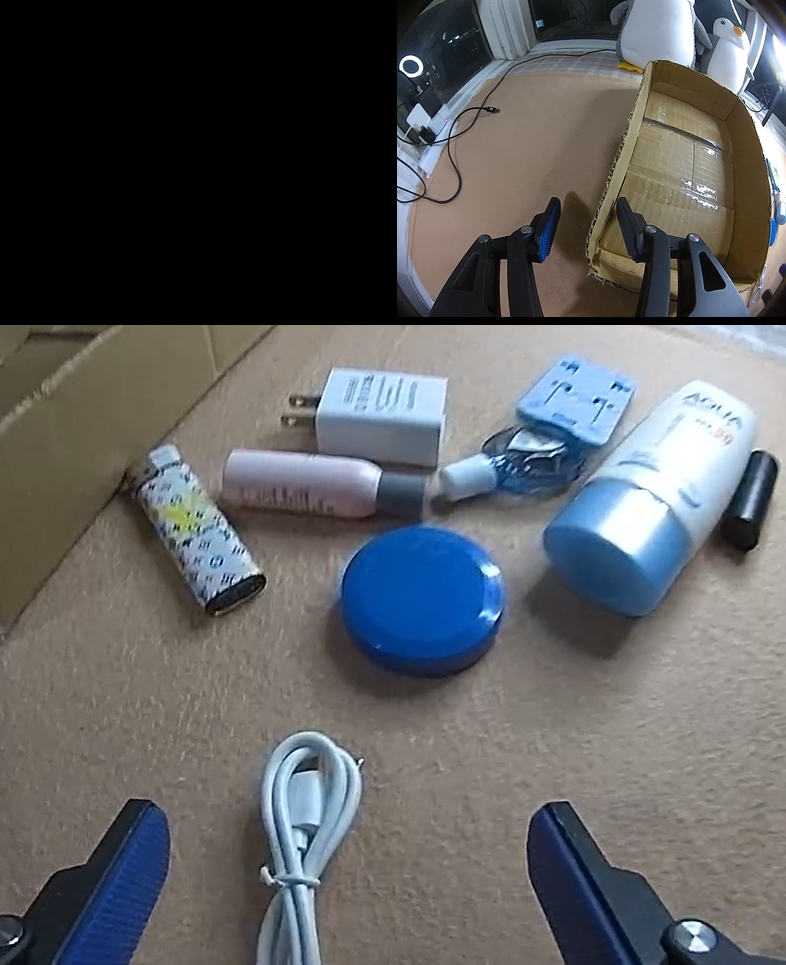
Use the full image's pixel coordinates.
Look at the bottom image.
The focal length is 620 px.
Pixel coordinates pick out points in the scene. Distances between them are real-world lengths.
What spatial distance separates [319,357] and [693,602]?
198 millimetres

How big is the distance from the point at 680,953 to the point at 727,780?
0.389 ft

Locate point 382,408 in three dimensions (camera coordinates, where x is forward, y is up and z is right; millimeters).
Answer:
(215, 87, -3)

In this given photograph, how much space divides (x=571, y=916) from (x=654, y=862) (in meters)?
0.084

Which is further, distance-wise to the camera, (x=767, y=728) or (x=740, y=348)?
(x=740, y=348)

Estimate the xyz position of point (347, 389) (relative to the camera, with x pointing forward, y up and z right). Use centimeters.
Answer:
(22.1, 9.7, -1.6)

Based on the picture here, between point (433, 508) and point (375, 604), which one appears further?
point (433, 508)

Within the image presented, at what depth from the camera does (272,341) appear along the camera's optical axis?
0.279 meters

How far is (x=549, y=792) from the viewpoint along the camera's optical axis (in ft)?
0.550

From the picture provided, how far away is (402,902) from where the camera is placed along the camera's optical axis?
0.152m

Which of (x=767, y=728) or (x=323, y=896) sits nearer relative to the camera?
(x=323, y=896)

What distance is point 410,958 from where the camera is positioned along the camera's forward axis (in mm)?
144

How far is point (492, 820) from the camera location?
164mm

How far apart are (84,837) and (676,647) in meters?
0.195

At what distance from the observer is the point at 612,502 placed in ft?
0.607

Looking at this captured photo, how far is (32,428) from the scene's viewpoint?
164 millimetres

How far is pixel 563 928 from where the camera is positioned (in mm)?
92
